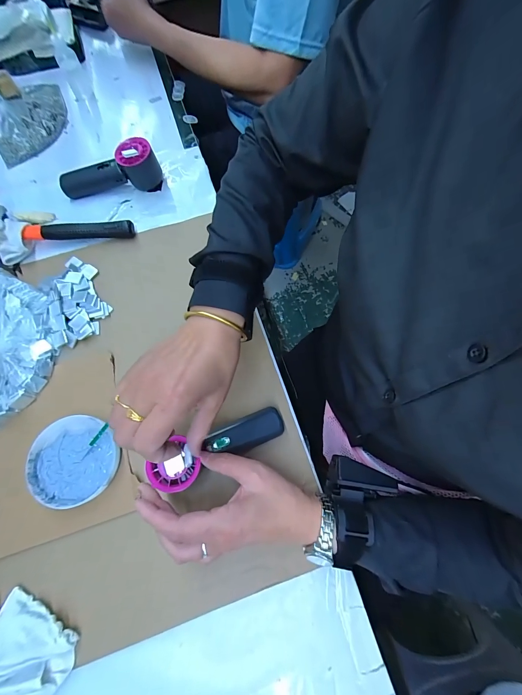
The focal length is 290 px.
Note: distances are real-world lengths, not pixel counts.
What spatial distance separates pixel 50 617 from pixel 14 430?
21.2cm

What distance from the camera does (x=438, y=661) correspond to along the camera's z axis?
579mm

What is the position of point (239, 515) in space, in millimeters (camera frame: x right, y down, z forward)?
(-19, 151, 263)

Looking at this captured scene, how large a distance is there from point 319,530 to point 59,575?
11.51 inches

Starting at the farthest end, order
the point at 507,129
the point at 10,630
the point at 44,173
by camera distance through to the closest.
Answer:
the point at 44,173 > the point at 10,630 > the point at 507,129

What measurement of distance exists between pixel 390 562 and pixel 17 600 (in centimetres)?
38.5

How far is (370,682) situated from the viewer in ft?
0.982

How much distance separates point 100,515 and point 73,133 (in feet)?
2.131

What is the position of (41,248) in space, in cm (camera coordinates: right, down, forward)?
(-33.6, -15.2, 44.8)

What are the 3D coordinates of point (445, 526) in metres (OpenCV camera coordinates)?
(0.174, 0.169, 0.276)

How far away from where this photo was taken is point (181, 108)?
563mm

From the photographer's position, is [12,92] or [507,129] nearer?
[507,129]

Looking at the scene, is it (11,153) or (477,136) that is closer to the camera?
(477,136)

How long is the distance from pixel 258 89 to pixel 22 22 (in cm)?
47.6

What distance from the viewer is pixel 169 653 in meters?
0.305

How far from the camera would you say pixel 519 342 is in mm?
147

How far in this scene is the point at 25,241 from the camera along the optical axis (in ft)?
1.447

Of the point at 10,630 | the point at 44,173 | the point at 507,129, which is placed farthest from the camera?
the point at 44,173

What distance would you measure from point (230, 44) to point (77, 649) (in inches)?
34.51

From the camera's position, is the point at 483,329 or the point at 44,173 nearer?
the point at 483,329

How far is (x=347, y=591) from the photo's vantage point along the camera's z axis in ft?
1.071

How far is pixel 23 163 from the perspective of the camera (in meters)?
0.513

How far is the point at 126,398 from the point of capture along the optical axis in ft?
0.821
